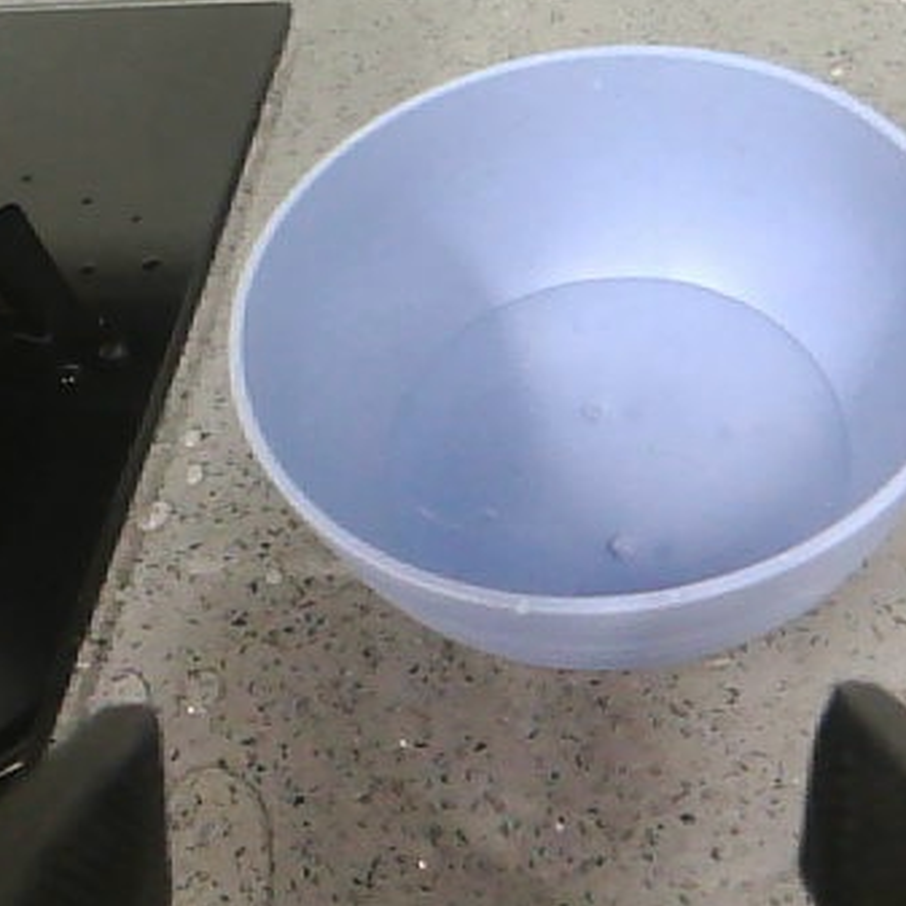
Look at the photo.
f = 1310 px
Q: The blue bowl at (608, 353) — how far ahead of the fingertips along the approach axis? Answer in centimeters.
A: 21.6
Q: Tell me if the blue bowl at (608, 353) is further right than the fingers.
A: Yes
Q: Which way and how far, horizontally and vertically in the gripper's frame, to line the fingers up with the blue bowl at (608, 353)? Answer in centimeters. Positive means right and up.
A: (3.1, -2.6)
